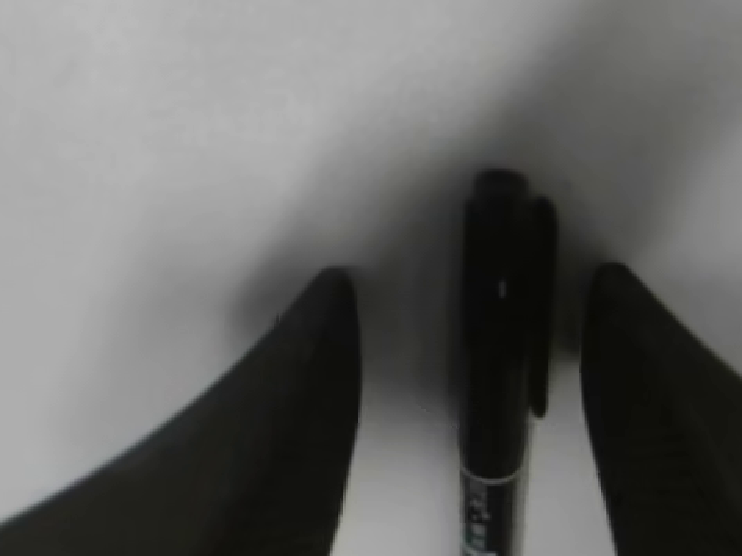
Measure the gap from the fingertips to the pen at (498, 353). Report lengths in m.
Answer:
0.008m
